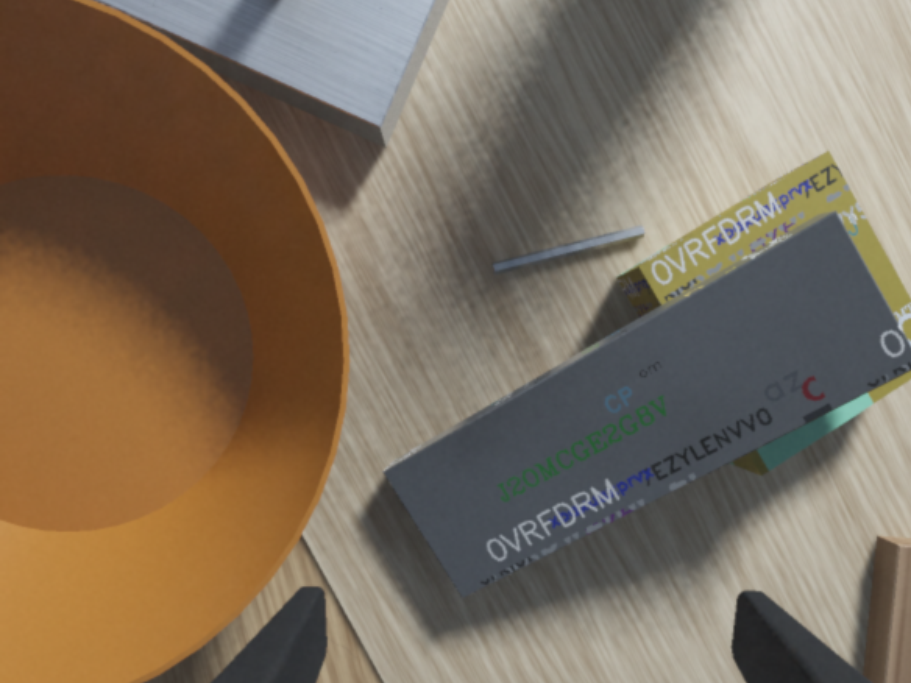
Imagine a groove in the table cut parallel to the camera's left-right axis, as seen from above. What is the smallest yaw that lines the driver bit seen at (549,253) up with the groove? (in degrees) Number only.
15
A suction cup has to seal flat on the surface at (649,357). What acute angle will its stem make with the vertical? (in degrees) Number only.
15
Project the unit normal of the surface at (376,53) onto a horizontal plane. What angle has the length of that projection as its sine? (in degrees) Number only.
0
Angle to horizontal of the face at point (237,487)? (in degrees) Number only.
48
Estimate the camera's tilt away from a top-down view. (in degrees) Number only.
1
